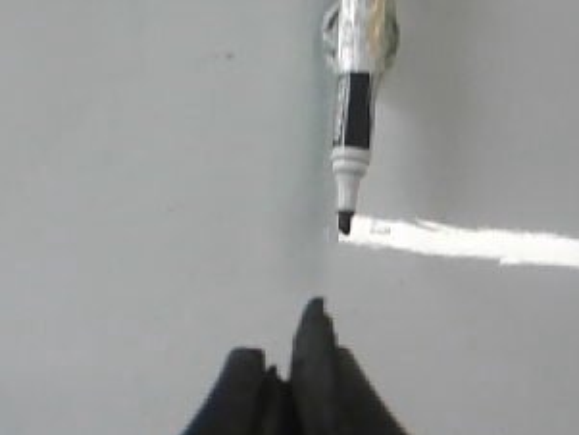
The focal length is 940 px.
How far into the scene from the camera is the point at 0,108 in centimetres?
36.2

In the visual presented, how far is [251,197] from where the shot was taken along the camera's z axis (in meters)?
0.362

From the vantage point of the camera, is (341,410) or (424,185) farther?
(424,185)

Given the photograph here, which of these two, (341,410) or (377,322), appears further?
(377,322)

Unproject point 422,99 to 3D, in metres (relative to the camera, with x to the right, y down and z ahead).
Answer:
(0.052, -0.047, 0.370)

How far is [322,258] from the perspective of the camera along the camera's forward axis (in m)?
0.361

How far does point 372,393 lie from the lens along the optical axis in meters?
0.109

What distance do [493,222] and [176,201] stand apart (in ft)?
0.403

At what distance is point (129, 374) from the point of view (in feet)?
1.160

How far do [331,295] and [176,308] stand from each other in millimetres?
59

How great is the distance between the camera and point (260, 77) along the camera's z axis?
368mm

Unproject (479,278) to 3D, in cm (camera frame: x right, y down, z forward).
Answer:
(7.3, 2.3, 36.2)

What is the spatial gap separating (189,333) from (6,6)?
14.5 centimetres

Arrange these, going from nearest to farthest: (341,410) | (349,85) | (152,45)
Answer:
(341,410) < (349,85) < (152,45)

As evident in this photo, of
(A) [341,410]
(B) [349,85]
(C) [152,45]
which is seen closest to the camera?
(A) [341,410]

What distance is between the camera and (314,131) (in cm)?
36.7

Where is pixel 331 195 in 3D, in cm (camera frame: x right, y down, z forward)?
(1.6, -0.9, 36.4)

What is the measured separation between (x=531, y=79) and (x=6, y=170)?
0.207 metres

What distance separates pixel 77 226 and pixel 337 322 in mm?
105

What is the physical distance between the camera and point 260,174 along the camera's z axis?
364 millimetres

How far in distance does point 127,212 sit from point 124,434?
0.082 m

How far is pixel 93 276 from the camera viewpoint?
0.357 metres
